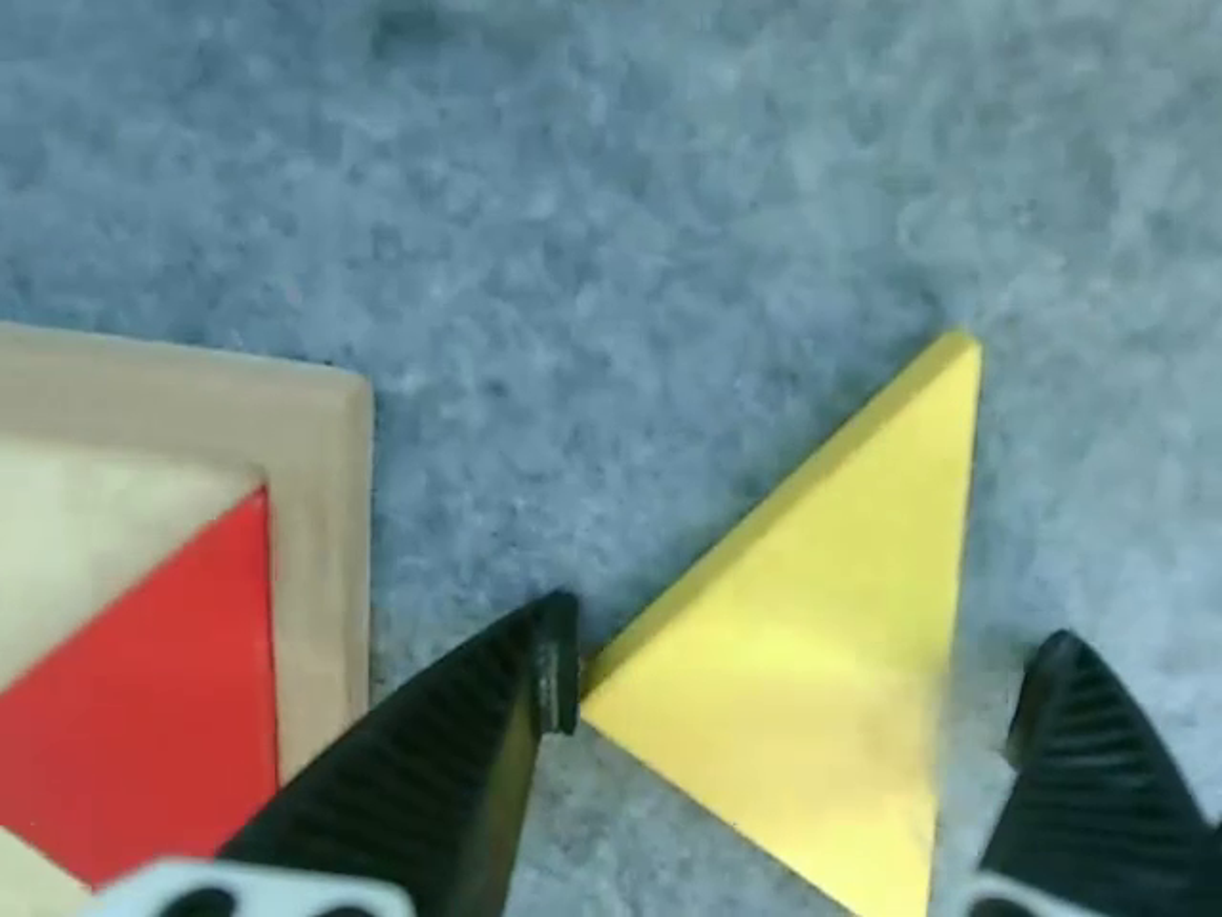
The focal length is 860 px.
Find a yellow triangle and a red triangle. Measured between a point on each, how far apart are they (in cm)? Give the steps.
Yellow triangle: at (774, 686), depth ≈ 11.3 cm
Red triangle: at (138, 736), depth ≈ 11.4 cm
Offset in the image plane ≈ 8.4 cm
Depth offset = 11.4 − 11.3 = 0.1 cm
Total distance = √(offset in the image plane² + depth offset²) = √(8.4² + 0.1²) = 8.4 cm
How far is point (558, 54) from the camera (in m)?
0.09
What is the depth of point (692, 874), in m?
0.13
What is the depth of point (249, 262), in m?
0.10
